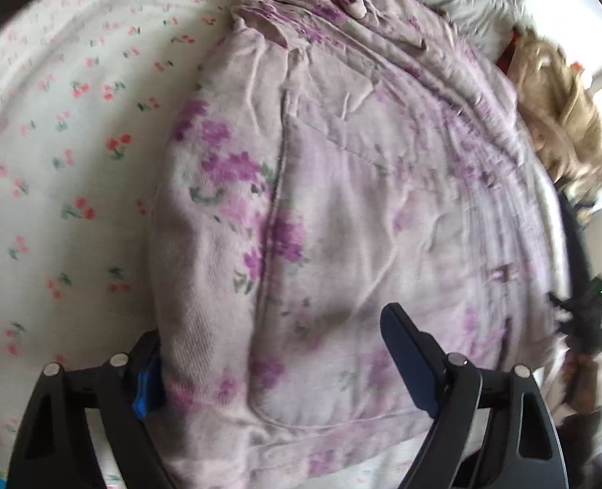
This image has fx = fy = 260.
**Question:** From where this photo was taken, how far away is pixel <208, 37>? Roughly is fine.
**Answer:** I'd say 14 centimeters.

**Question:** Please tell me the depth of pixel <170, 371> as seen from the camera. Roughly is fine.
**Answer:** Approximately 7 centimeters.

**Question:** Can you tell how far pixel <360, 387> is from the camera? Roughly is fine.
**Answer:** Looks like 12 centimeters.

